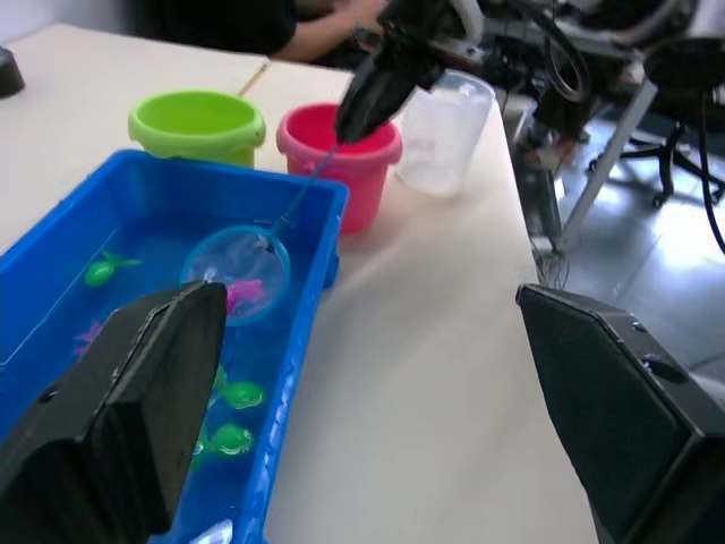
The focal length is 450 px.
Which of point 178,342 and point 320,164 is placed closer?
point 178,342

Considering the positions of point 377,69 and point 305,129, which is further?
point 305,129

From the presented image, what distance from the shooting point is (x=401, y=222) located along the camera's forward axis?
45.0cm

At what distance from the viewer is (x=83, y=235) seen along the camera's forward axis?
0.31 meters

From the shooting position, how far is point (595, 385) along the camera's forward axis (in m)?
0.07

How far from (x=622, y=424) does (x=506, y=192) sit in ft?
1.59

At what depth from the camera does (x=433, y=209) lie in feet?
1.58

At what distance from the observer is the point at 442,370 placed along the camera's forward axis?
314 millimetres

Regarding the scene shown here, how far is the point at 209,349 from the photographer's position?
0.09m

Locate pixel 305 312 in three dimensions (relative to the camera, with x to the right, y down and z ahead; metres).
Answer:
(-0.032, 0.023, 0.252)

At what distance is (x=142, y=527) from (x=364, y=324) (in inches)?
10.55

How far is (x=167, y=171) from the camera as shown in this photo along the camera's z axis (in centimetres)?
35.7

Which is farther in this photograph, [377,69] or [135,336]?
[377,69]

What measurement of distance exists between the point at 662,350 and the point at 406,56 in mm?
272

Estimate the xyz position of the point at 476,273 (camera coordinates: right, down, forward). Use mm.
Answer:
(104, 1, 403)

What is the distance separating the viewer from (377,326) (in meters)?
0.33
